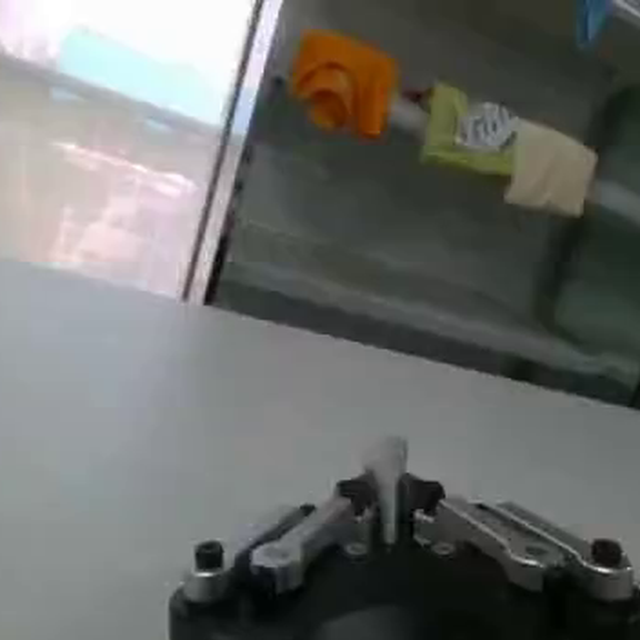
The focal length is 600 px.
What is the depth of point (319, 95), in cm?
103.2
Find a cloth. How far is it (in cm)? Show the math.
Position in the image: (344, 75)
Edges: (293, 70), (389, 96)
Apparent size = √((389 − 293)² + (96 − 70)²) = 99 px
True size ≈ 17.5 cm
Depth = focal length × true size ÷ apparent size = 600 × 17.5 ÷ 99 = 106.1 cm
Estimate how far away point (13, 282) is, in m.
0.457
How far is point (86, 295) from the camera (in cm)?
48.5
